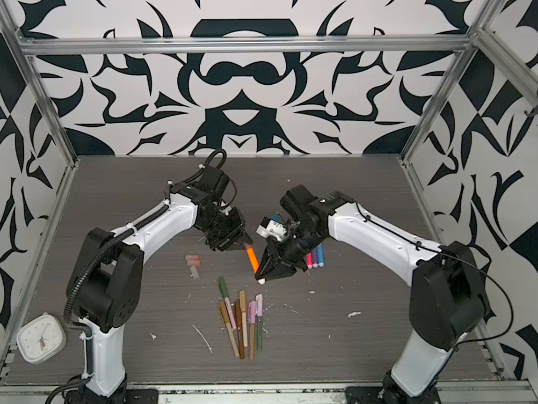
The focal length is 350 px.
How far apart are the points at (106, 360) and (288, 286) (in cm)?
50.2
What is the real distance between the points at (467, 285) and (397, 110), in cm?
77.1
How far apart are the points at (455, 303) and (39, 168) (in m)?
1.094
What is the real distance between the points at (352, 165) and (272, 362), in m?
0.743
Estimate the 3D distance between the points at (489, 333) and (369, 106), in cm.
70.3
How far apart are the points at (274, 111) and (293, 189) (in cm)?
47.2
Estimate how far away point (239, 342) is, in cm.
83.9
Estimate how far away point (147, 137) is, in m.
1.218
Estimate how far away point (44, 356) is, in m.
0.794
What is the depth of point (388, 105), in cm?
112.6
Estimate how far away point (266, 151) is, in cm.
126.3
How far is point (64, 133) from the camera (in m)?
1.186
